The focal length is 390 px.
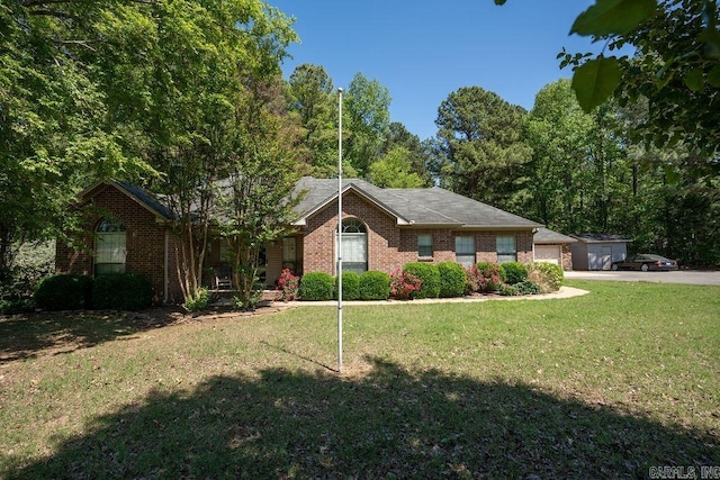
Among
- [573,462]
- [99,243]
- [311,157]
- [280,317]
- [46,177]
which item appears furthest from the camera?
[311,157]

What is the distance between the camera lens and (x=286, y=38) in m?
11.2

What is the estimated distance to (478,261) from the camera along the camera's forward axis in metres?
18.3

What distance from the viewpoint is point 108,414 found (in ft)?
16.2

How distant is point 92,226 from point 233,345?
30.5ft

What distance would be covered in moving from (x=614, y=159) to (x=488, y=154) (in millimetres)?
12122

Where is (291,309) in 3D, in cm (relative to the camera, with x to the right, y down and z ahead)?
(-212, 217, 1215)

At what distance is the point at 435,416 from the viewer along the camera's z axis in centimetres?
470

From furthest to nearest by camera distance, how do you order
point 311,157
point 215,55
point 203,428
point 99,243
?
point 311,157 → point 99,243 → point 215,55 → point 203,428

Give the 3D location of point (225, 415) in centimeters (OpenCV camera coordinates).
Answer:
(-165, 216, 480)

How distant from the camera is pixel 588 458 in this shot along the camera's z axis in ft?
12.5

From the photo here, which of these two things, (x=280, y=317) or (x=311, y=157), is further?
(x=311, y=157)

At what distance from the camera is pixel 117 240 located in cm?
1398

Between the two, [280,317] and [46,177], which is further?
[280,317]

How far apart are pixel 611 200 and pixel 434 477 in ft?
141

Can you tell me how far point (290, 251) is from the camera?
17625 millimetres

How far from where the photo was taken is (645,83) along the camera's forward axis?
2.65m

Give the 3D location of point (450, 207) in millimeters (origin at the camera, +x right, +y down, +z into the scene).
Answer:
(4631, -1668, 19969)

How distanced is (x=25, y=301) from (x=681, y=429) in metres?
16.5

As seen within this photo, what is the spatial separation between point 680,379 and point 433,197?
16502mm

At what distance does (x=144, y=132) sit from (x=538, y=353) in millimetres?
9531

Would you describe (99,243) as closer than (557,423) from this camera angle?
No

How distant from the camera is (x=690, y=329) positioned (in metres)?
8.88
